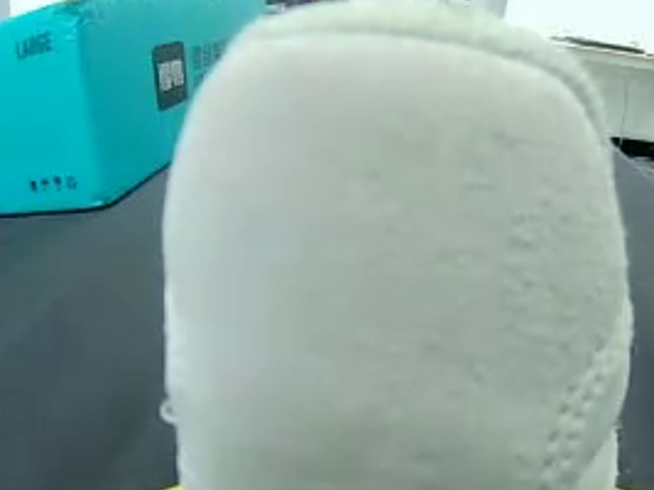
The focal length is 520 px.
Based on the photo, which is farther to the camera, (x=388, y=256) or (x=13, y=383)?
(x=13, y=383)

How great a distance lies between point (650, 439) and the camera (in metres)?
0.134

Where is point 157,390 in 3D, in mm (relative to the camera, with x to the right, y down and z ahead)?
(-64, 52, 178)

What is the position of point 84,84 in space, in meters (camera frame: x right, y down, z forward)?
(-0.170, -0.114, 0.320)

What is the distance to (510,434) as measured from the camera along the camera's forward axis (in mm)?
49

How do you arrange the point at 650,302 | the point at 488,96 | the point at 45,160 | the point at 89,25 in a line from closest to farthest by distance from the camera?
the point at 488,96, the point at 650,302, the point at 89,25, the point at 45,160

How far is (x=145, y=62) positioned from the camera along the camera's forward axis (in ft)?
1.280

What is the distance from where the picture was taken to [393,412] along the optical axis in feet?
0.167

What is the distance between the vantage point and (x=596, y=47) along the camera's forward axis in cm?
224.3

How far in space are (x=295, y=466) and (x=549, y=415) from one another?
2.9cm

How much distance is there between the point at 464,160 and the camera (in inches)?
1.90

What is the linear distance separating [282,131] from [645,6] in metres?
3.337

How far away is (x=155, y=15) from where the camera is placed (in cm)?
39.2

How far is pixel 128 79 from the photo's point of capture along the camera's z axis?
369 millimetres

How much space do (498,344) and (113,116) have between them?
1.220 feet

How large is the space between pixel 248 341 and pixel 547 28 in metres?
3.136

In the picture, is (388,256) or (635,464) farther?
(635,464)

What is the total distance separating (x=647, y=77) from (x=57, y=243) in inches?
130.59

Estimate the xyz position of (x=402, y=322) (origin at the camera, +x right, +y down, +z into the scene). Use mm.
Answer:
(8, 8, 50)

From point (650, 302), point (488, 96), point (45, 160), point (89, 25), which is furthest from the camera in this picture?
point (45, 160)

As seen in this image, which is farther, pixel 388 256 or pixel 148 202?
pixel 148 202

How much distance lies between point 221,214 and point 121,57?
0.365 metres

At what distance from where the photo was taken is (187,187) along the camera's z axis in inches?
2.13
